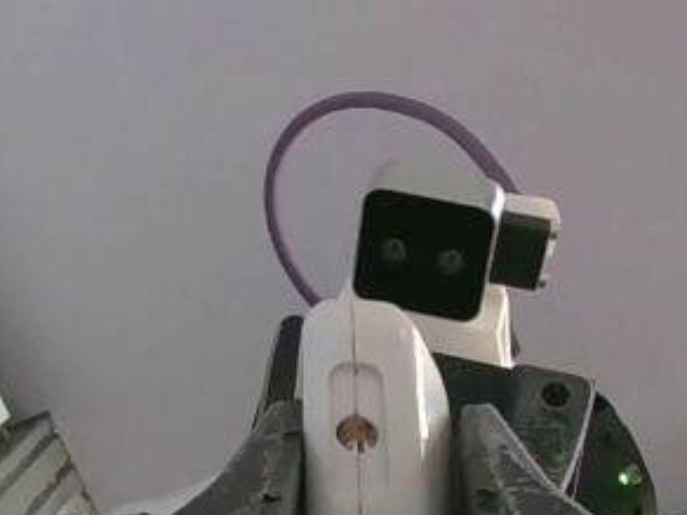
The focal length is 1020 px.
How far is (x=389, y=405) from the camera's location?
0.127 m

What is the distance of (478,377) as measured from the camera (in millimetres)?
291

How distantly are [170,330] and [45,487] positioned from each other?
0.507ft

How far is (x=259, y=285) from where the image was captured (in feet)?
2.672

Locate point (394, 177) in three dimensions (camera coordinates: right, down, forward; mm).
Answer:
(16, -24, 310)

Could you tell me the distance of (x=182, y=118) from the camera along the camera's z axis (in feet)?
2.592

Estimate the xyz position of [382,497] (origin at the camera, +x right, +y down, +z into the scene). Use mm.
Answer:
(5, 29, 120)

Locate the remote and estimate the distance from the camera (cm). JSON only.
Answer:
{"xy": [372, 445], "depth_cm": 12.3}

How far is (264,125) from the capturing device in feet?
2.595

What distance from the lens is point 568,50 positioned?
0.777m

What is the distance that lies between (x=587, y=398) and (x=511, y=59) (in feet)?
1.766

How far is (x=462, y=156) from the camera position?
79.7cm

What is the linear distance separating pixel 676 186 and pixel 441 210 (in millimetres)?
550

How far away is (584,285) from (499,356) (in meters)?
0.519

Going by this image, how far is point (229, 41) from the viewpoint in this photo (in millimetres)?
779

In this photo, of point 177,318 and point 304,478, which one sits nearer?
point 304,478

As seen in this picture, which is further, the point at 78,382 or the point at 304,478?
the point at 78,382

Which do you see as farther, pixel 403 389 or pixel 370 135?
pixel 370 135
